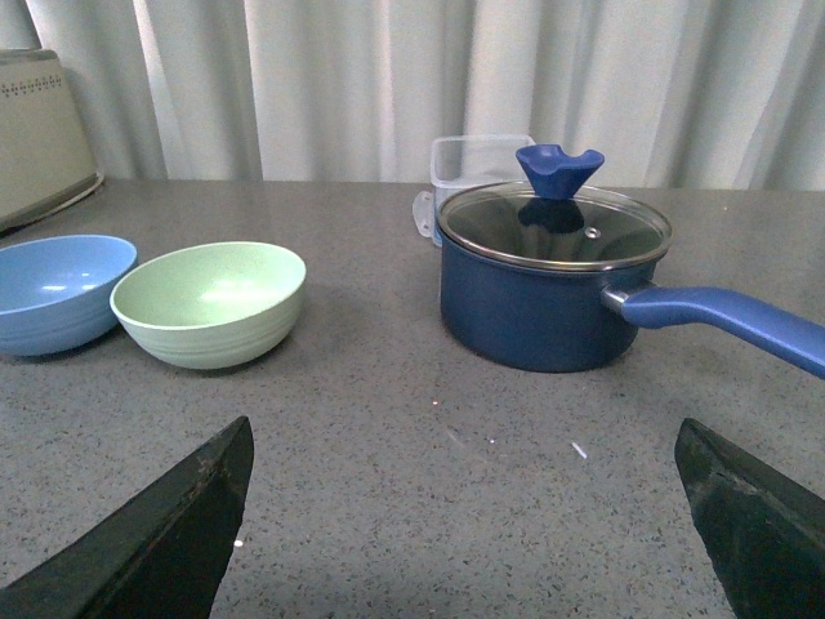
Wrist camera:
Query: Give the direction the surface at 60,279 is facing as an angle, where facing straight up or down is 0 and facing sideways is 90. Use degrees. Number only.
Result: 53
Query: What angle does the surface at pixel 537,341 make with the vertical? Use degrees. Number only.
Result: 3
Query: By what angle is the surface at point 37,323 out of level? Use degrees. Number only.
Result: 75
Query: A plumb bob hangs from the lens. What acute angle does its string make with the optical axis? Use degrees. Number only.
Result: 60
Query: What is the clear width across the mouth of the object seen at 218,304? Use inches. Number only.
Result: 5
